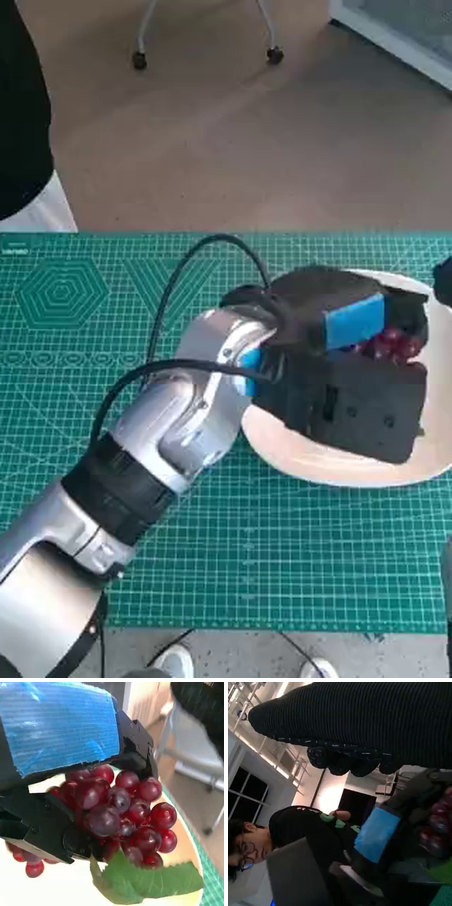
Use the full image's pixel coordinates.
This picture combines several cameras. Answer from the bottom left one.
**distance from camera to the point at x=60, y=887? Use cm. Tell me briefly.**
The camera sees the point at x=60, y=887 at a depth of 22.3cm.

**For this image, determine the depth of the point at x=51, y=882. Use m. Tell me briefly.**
From the lens, the point at x=51, y=882 is about 0.226m away.

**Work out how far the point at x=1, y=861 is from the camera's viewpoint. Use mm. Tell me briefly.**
From where the picture was taken, the point at x=1, y=861 is about 200mm away.

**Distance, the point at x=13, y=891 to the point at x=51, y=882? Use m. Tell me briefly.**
The distance of the point at x=13, y=891 from the point at x=51, y=882 is about 0.044m.

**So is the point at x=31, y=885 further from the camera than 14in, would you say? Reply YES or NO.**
NO.

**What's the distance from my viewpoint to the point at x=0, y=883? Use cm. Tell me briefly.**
The distance between the lens and the point at x=0, y=883 is 18.7cm.

